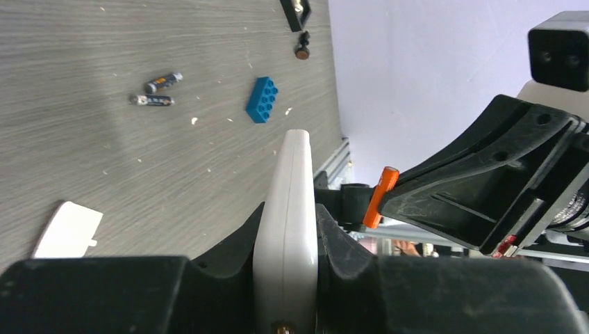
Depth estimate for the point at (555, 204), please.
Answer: 18.4 cm
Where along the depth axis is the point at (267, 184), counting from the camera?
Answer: 49.1 cm
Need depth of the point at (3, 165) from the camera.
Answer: 19.6 cm
